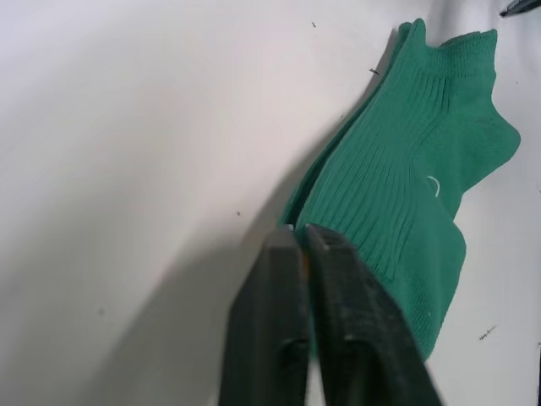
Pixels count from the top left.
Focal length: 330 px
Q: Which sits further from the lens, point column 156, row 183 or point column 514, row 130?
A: Point column 514, row 130.
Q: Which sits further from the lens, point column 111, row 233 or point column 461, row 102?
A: Point column 461, row 102.
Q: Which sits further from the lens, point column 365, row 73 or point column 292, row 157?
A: Point column 365, row 73.
